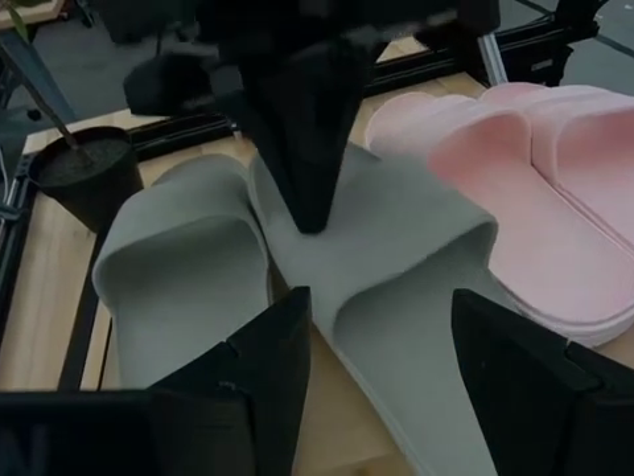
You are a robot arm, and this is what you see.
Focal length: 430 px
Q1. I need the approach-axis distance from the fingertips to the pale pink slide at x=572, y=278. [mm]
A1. Roughly 114 millimetres.

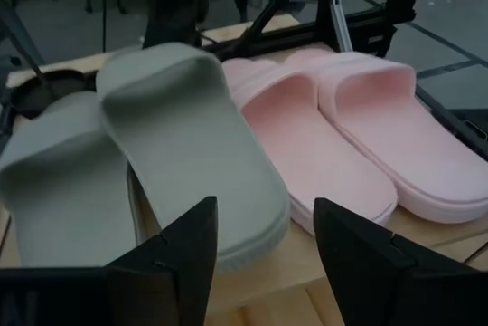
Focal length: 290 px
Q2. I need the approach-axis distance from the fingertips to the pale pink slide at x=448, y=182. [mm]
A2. Roughly 104 millimetres.

